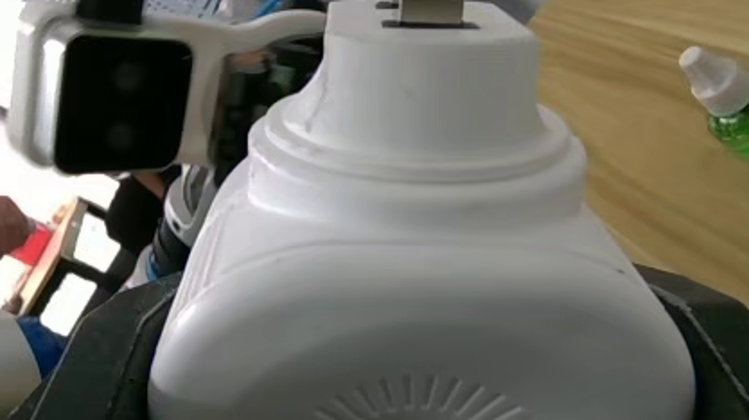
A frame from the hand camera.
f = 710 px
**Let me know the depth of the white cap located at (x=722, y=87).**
41.1 centimetres

